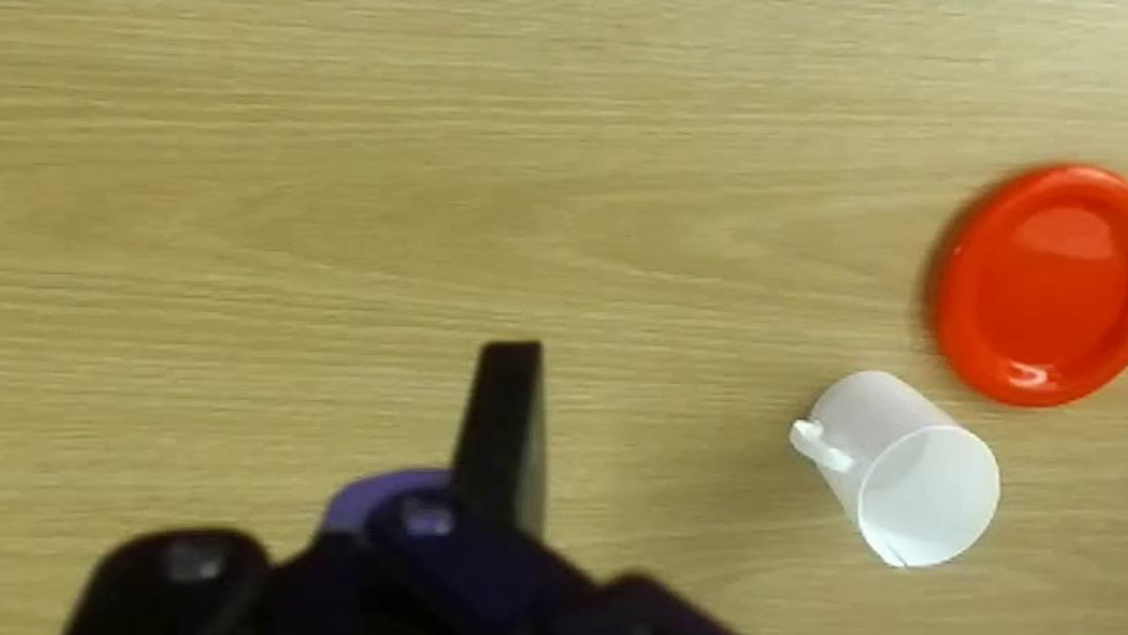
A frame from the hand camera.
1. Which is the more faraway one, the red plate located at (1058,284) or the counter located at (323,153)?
The farther one is the red plate.
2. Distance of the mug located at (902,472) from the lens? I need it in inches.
It's about 24.7 inches away.
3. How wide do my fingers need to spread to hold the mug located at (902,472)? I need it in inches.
Close to 2.7 inches.
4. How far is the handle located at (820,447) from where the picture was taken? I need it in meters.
Maybe 0.640 meters.
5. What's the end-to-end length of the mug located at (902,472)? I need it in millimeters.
Around 106 millimeters, longest side.
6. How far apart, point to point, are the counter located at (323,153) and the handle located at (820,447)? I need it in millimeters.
~274 millimeters
